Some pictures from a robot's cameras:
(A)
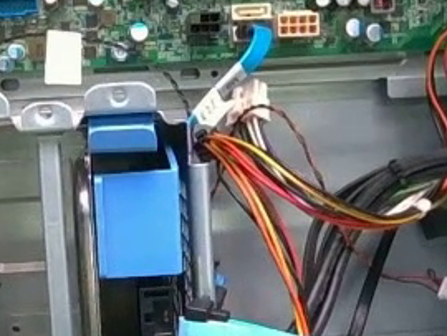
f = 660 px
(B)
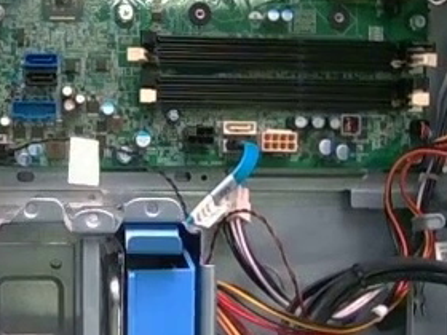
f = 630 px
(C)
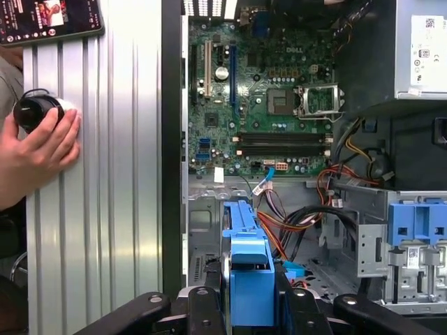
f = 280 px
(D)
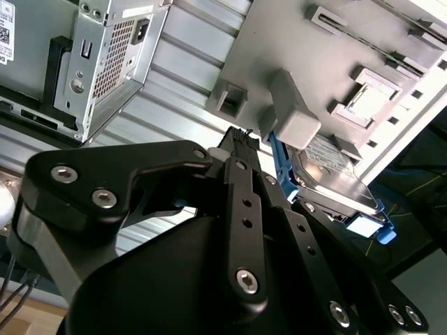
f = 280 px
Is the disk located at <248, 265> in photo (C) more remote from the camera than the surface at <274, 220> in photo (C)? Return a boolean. False
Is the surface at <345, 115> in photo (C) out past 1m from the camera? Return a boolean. False
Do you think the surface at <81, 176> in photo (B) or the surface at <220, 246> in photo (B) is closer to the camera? Looks like the surface at <81, 176> in photo (B).
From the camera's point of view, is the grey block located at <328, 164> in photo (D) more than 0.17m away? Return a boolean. True
